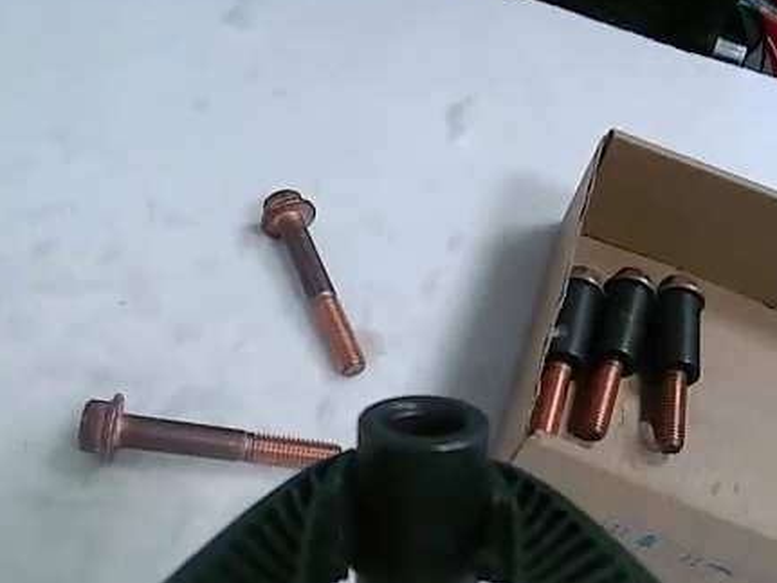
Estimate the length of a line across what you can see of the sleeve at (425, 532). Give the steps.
Actual size ≈ 1.9 cm
Edge pixels: (358, 531), (488, 533)
Size in pixels = √((488 - 358)² + (533 - 531)²) = 130 px
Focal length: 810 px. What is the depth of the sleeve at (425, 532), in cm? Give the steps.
Distance = focal length × actual size / size in pixels = 810 × 1.9 / 130 = 11.8 cm
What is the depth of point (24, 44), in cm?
32.6
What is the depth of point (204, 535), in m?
0.23
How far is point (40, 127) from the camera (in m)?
0.30
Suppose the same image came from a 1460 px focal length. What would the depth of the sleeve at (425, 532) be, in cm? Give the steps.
Distance = focal length × actual size / size in pixels = 1460 × 1.9 / 130 = 21.3 cm
